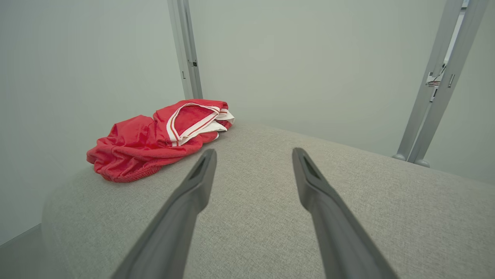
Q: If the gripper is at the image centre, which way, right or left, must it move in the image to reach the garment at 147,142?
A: left
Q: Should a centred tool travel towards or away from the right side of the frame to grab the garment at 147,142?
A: away from
